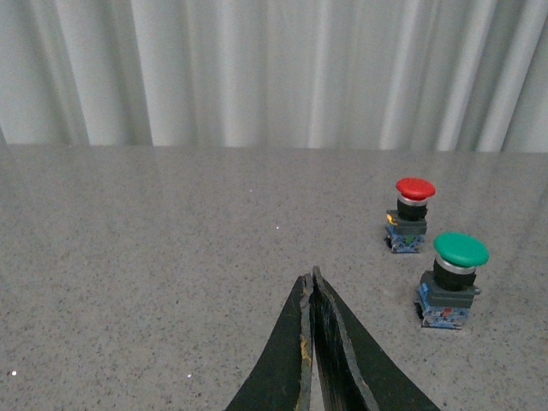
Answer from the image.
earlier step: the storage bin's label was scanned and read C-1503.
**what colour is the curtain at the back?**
the curtain is a pale grey-white.

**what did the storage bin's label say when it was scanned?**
it said C-1503

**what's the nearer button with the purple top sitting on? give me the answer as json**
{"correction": "the nearer button's top is green, not purple", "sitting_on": "a grey speckled surface"}

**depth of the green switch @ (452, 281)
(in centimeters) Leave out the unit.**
25.5

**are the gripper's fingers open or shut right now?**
they're shut, with the tips together.

